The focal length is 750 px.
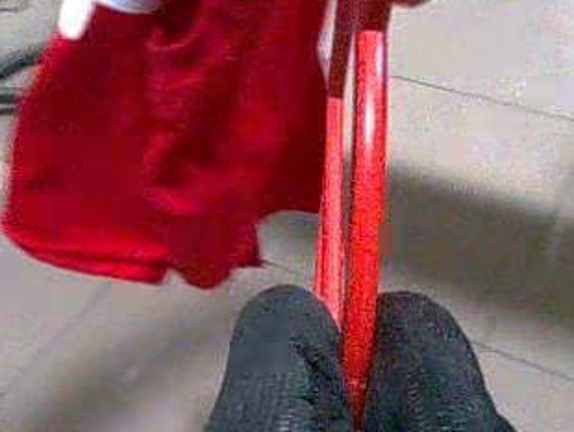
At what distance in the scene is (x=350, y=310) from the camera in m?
0.082

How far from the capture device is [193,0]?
29.0 cm

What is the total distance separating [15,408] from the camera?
39.20 inches

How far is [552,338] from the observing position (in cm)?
101.5

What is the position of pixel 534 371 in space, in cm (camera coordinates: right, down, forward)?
(32.5, 20.5, 98.0)

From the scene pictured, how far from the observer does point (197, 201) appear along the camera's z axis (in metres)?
0.351

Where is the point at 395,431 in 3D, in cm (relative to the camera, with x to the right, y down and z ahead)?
(1.0, 1.9, 6.7)

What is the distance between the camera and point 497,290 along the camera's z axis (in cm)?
108.5

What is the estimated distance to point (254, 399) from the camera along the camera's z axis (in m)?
0.067

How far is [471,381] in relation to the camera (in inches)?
2.84

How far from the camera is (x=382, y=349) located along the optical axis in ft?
0.257

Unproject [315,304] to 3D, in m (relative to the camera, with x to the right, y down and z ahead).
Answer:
(0.003, 0.010, 0.084)
